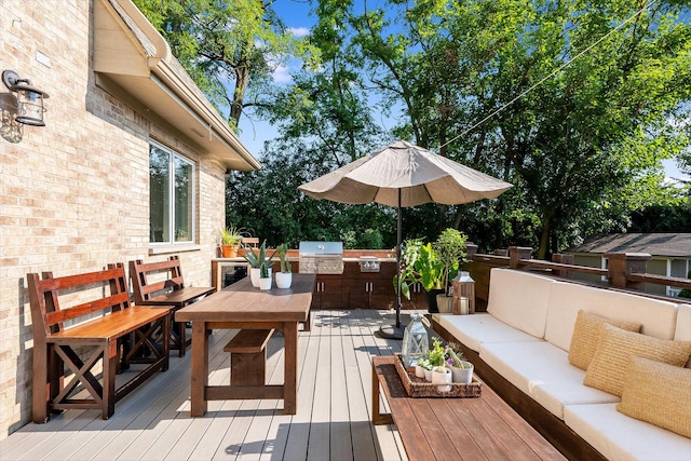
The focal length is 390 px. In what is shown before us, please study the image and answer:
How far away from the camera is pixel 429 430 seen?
59.5 inches

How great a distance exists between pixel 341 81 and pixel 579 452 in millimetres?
11656

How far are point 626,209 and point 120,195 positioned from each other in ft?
37.5

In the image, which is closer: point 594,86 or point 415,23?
point 594,86

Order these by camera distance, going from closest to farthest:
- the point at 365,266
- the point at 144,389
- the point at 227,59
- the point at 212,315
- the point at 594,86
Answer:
the point at 212,315, the point at 144,389, the point at 365,266, the point at 594,86, the point at 227,59

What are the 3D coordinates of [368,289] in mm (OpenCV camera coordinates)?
(366, 936, 6148)

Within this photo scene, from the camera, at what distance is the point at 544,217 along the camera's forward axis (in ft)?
33.6

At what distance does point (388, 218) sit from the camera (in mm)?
10625

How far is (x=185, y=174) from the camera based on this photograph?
211 inches

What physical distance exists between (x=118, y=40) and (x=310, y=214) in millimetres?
7611

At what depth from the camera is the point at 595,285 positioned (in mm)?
2756

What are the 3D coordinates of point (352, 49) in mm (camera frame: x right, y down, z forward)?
(214, -5543, 11914)

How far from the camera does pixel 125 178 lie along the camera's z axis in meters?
3.59

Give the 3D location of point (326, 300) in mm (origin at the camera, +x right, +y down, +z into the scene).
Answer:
(-297, 1103, 6129)

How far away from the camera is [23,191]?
239 cm

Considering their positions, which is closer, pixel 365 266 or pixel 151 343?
pixel 151 343

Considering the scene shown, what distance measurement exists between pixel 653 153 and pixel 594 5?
13.0 feet

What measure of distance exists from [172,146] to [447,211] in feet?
25.2

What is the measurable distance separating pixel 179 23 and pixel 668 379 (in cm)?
1132

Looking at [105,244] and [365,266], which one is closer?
[105,244]

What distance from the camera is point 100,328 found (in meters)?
2.61

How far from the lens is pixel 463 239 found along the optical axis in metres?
5.31

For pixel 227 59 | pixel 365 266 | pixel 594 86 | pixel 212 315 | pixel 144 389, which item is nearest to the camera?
pixel 212 315
